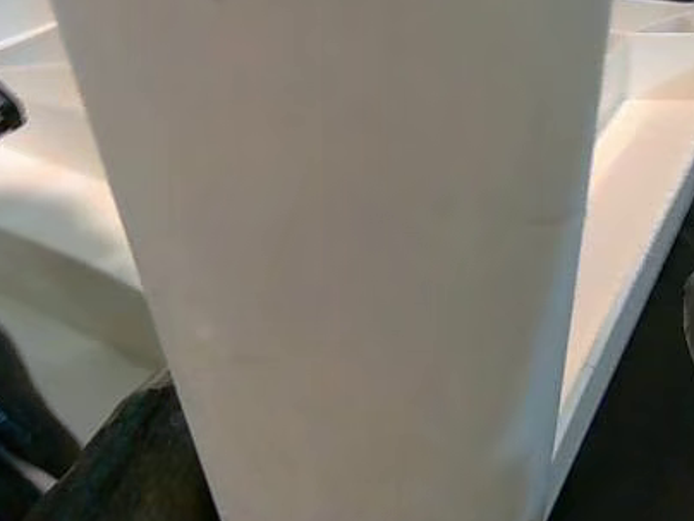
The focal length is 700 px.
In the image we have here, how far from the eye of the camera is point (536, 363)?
0.063 meters

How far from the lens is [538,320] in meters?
0.061

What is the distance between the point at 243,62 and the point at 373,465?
0.033m

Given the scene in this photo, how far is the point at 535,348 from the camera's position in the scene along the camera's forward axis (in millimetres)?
62

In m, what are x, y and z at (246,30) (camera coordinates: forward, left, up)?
(0.047, 0.007, 0.015)

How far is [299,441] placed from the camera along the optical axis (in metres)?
0.058

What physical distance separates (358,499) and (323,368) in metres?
0.013

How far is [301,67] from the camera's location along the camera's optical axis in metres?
0.049

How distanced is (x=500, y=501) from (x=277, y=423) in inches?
0.92

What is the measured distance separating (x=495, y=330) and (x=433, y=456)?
1.2cm

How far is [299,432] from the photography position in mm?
58

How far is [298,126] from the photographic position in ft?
0.166

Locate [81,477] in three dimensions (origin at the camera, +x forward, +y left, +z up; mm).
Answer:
(66, 24, -20)

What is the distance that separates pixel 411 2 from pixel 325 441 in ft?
0.113

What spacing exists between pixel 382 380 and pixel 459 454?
11 millimetres

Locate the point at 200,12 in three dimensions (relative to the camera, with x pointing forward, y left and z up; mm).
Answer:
(47, 10, 17)

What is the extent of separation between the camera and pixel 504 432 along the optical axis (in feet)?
0.203

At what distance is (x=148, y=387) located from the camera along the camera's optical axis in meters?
0.075
